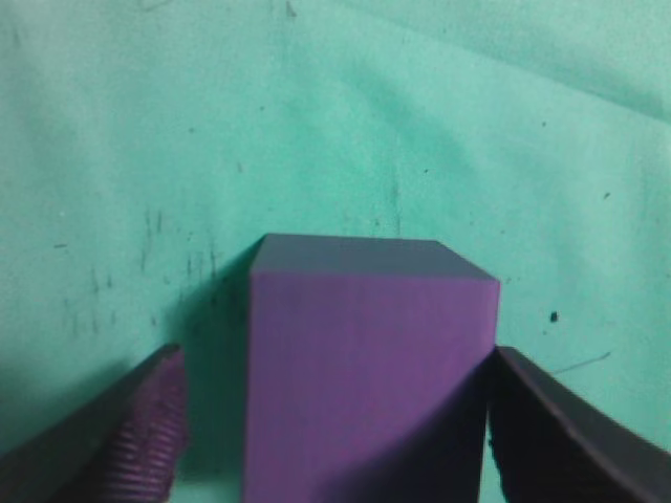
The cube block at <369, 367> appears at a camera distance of 11.7 centimetres.
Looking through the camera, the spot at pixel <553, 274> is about 17.1 centimetres away.
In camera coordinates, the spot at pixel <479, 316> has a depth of 11.7 centimetres.
